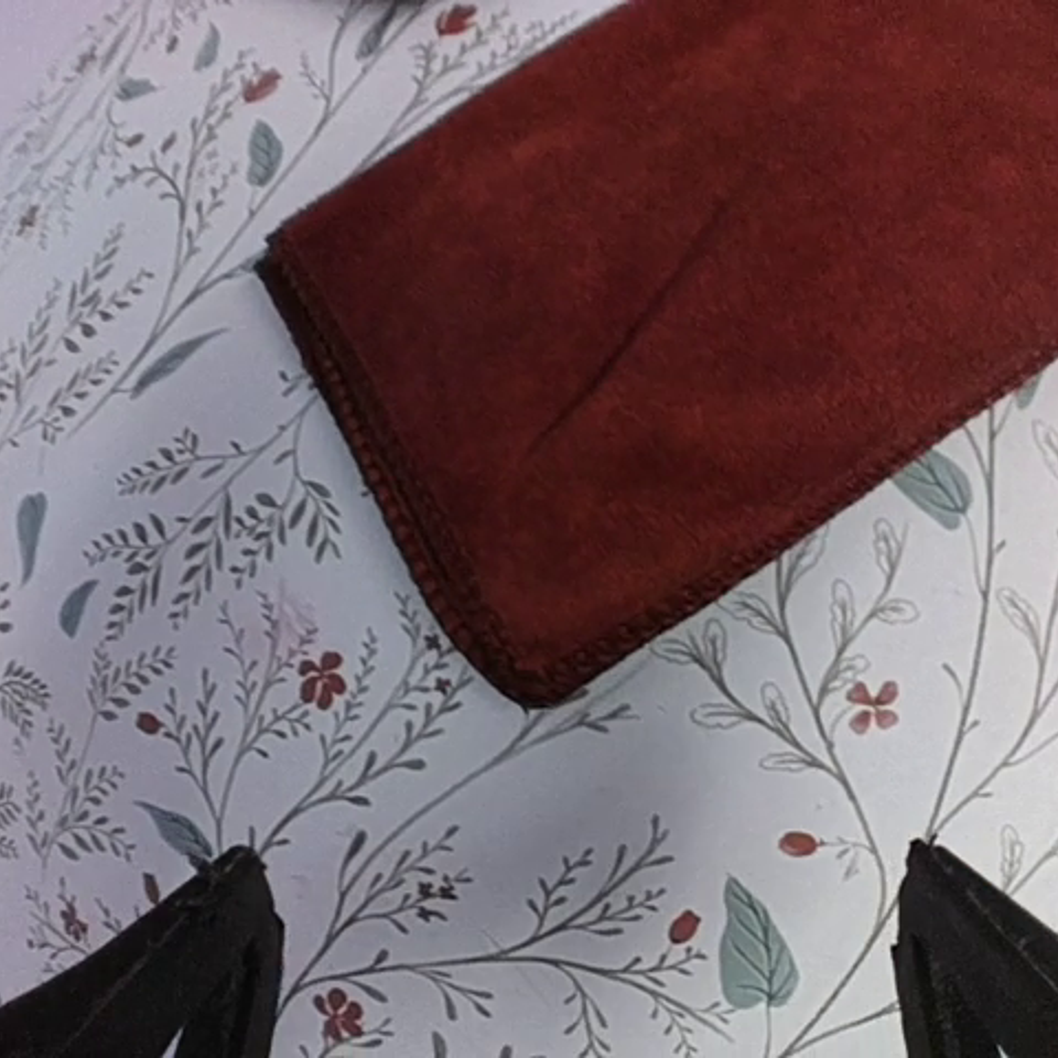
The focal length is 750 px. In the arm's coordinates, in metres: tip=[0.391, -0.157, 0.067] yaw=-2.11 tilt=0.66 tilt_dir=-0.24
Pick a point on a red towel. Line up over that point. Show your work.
Red towel: pixel (730, 252)
Going straight down, the gripper lands at: (651, 811)
Error right in the image ≈ 0.021 m
Error up in the image ≈ 0.120 m
Image right, in the arm's axes = (cos(yaw), sin(yaw)) = (cos(-2.11), sin(-2.11)) = (-0.513, -0.858)
Image up, in the arm's axes = (-sin(yaw), cos(yaw)) = (0.858, -0.513)
Move = error right × image right + error up × image up = 0.021 × (-0.513, -0.858) + 0.120 × (0.858, -0.513) = (0.092, -0.080) m
Goal = tip + move = (0.391, -0.157) + (0.092, -0.080) = (0.483, -0.237) m
Length of the move = √(0.092² + (-0.080)²) = 0.122 m
Lined up already (within 0.02 m)? 0.122 ≥ 0.02, so no
